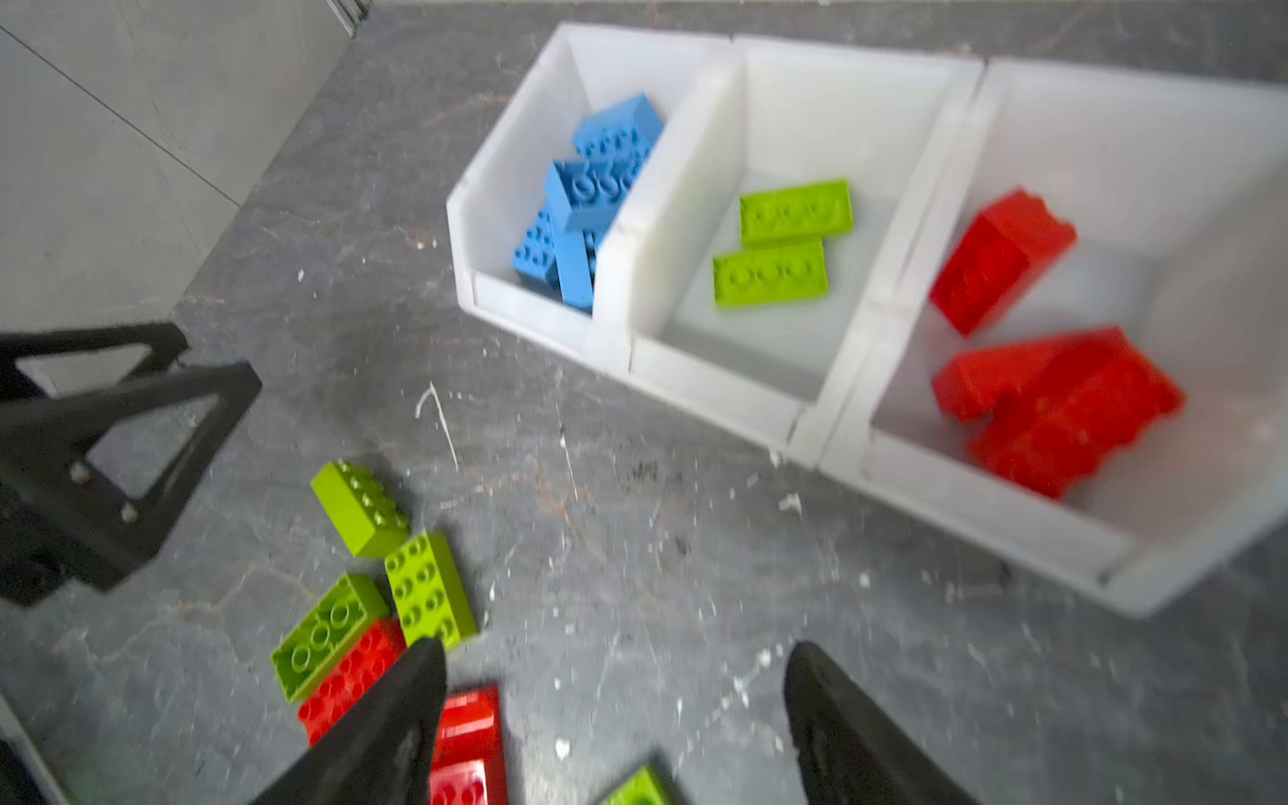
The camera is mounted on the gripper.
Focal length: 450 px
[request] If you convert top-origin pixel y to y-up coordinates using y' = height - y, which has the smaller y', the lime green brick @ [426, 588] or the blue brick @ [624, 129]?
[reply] The lime green brick
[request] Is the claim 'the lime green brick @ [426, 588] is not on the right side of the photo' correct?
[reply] Yes
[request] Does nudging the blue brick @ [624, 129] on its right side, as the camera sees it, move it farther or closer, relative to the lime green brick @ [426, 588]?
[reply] Closer
